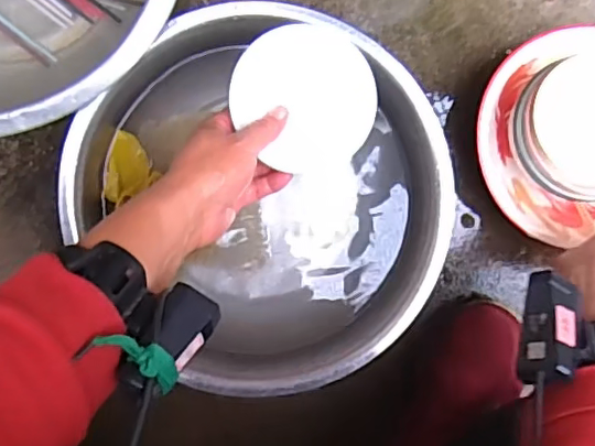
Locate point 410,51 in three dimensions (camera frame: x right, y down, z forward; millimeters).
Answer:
(119, -182, 680)

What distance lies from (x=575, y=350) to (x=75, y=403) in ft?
0.99

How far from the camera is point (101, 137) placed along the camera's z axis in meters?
0.61

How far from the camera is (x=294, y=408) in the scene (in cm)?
72.6

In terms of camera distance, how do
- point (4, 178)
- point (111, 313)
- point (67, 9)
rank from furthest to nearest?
point (4, 178) → point (67, 9) → point (111, 313)

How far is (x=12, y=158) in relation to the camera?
68.7cm

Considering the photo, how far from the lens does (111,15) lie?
0.62 metres

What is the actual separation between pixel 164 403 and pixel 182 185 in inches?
14.76

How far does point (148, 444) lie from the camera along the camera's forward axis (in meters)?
0.73

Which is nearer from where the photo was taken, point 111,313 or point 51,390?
point 51,390

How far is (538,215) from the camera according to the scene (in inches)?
25.72

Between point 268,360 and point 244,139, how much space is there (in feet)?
0.77

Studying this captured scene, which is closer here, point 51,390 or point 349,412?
point 51,390

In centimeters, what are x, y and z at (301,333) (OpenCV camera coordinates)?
(0.3, 10.2, 62.1)

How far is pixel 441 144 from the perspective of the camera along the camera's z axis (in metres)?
0.58

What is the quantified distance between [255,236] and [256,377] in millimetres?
133

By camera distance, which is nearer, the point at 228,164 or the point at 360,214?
the point at 228,164

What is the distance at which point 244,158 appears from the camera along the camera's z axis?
46.4 centimetres

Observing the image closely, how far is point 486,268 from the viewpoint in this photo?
695 millimetres

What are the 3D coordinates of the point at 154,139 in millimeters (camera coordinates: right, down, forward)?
(-145, -85, 651)

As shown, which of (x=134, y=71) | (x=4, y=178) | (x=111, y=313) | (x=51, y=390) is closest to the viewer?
(x=51, y=390)

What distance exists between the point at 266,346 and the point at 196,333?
9.06 inches

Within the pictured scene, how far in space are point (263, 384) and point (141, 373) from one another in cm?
24.3
